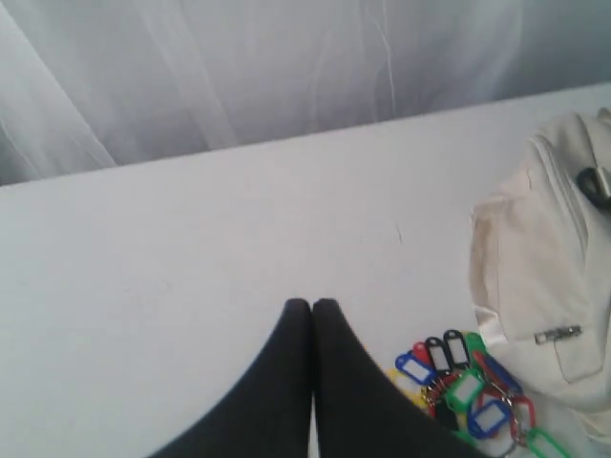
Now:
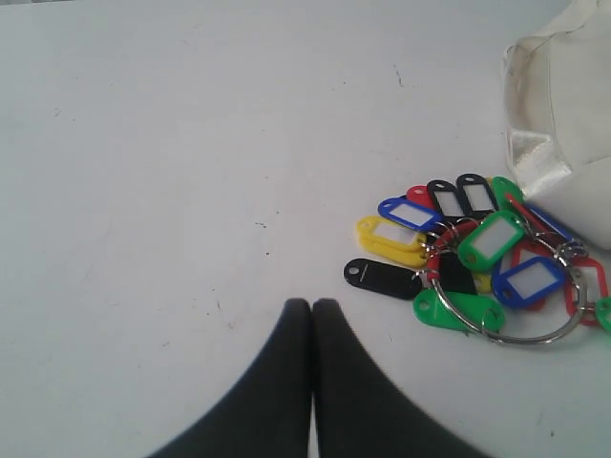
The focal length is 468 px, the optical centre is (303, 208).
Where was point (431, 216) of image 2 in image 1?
[428, 371]
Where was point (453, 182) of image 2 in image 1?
[442, 338]
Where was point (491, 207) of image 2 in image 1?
[465, 359]
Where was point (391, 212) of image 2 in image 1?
[404, 367]
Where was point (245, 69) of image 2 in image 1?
[289, 233]
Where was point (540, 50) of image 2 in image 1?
[493, 222]
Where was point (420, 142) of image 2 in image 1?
[418, 299]
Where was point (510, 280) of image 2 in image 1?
[477, 419]
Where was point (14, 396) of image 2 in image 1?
out of view
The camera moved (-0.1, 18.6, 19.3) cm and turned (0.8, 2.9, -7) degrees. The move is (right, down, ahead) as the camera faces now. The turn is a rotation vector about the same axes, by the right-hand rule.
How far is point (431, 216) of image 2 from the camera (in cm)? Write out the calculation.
Same point in image 1: (428, 371)
Lens distortion: small
Corrected for the turn = (428, 371) rotated by (-0.8, -2.9, 7) degrees = (383, 389)
Shift in y = 389 - 216 = 173 px
Pixels from centre = 389 - 208 = 181 px
Depth = (focal length * move down - pixels from centre * move ahead) / shift = (468 * 18.6 - 181 * 19.3) / 173 = (8704.8 - 3493.3) / 173 = 5211.5 / 173 = 30.1 cm
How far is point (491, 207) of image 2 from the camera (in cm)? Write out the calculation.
Same point in image 1: (465, 359)
Lens distortion: small
Corrected for the turn = (465, 359) rotated by (-0.8, -2.9, 7) degrees = (420, 381)
Shift in y = 381 - 207 = 174 px
Pixels from centre = 381 - 208 = 173 px
Depth = (focal length * move down - pixels from centre * move ahead) / shift = (468 * 18.6 - 173 * 19.3) / 174 = (8704.8 - 3338.9) / 174 = 5365.9 / 174 = 30.8 cm
